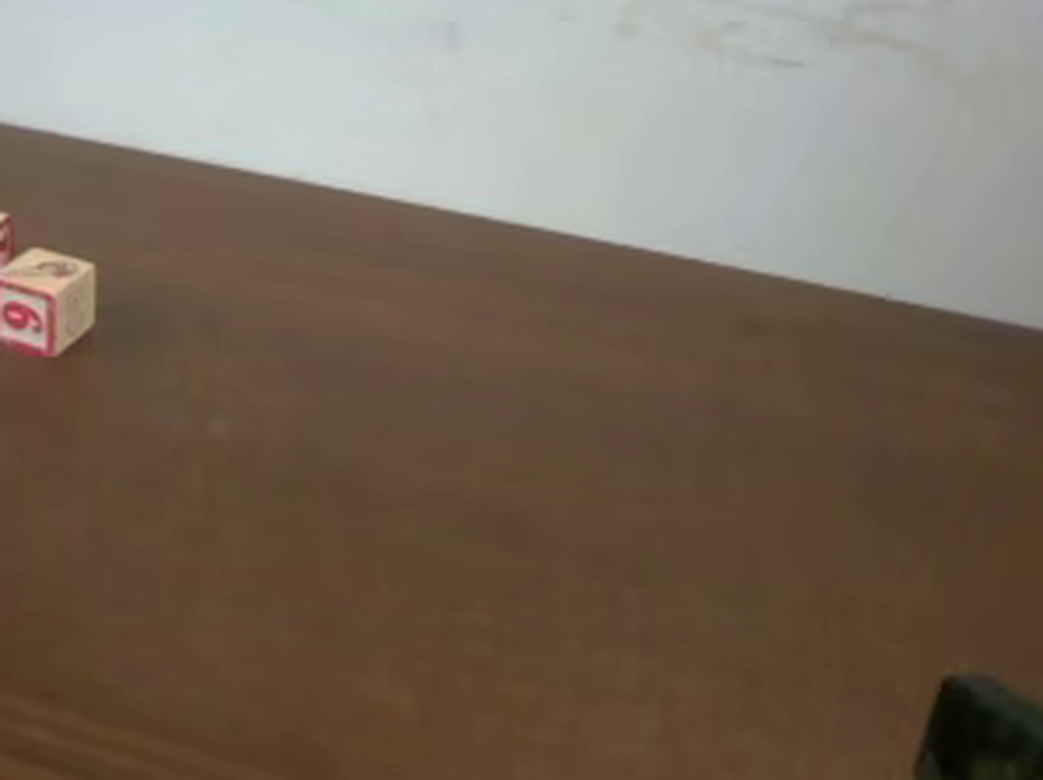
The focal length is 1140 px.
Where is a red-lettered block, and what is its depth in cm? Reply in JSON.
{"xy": [43, 295], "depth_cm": 44.6}
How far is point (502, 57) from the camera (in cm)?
59.8
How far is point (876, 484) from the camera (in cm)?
45.9
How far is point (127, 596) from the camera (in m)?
0.347
